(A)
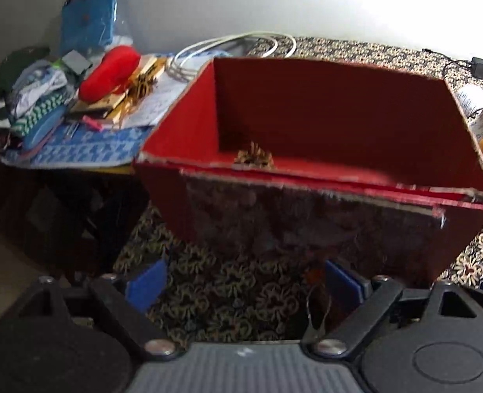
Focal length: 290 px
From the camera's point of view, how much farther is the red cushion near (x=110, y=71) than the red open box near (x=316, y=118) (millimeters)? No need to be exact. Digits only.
173

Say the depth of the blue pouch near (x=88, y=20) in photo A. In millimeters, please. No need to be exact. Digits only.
624

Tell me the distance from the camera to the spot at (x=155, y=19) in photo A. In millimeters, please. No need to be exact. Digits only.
676

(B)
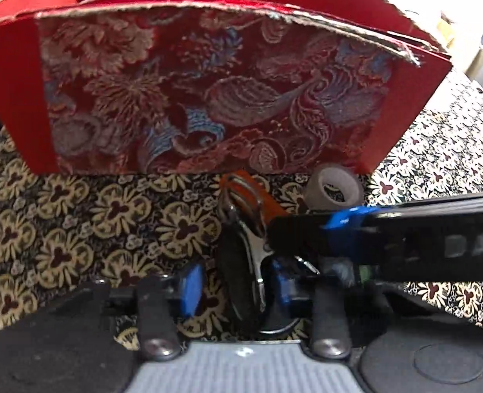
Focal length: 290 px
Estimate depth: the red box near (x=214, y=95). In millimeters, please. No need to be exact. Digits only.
143

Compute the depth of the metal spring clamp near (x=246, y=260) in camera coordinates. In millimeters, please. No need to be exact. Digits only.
158

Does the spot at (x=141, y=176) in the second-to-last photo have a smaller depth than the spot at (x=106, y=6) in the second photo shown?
nope

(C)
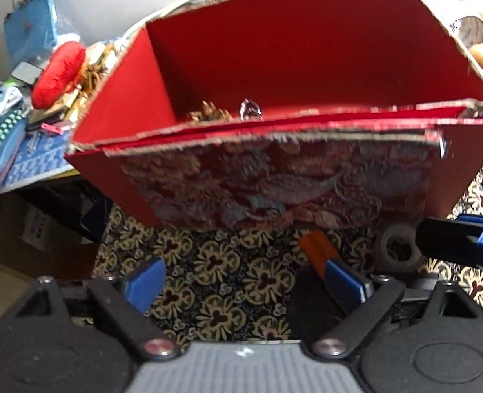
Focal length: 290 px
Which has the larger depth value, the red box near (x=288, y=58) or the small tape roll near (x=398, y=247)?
red box

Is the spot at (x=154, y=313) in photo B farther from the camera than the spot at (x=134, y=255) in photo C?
nope

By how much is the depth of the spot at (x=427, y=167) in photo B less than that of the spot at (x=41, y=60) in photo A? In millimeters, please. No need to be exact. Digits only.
279

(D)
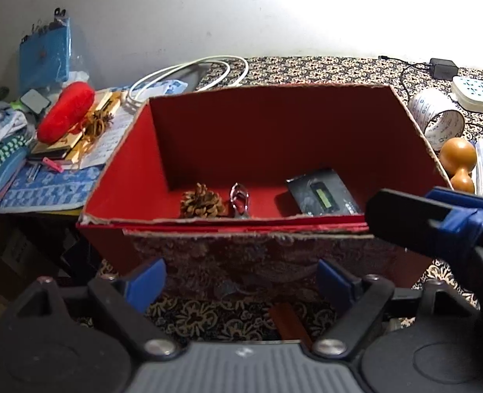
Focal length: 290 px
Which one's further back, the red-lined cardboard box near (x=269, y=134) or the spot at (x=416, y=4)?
spot at (x=416, y=4)

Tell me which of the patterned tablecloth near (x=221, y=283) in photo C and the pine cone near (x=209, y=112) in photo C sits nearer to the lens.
patterned tablecloth

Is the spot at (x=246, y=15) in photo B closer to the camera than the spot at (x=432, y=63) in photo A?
yep

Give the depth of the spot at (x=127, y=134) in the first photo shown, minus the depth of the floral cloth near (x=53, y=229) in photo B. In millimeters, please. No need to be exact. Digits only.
321

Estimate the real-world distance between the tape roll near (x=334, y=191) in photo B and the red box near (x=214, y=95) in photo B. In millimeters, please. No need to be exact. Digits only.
113

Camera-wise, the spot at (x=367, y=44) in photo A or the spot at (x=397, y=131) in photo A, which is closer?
spot at (x=397, y=131) in photo A

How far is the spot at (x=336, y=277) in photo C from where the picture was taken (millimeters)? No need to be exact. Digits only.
113

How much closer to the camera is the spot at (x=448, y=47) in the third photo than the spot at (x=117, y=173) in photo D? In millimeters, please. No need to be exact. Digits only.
99

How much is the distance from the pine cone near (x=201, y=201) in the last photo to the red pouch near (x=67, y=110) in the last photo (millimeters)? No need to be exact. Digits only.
397

